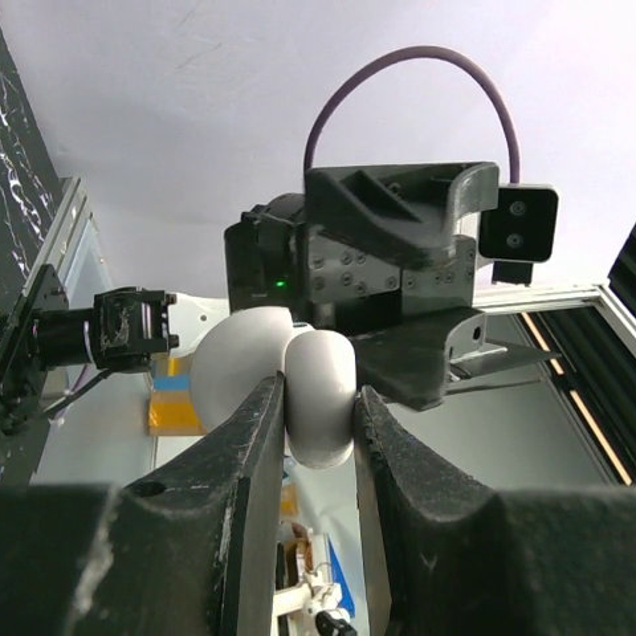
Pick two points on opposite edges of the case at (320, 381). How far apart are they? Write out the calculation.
Actual span ≈ 3.9 cm
Endpoints: (319, 330), (323, 468)
Span in pixels = √((323 - 319)² + (468 - 330)²) = 138 px
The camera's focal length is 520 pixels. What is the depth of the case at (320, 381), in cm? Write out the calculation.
Distance from the camera = focal length × actual span / span in pixels = 520 × 3.9 / 138 = 14.7 cm
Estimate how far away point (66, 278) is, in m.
0.664
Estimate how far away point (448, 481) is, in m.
0.079
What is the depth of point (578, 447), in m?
2.853
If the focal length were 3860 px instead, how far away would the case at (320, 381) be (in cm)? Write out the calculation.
Distance from the camera = focal length × actual span / span in pixels = 3860 × 3.9 / 138 = 109.1 cm
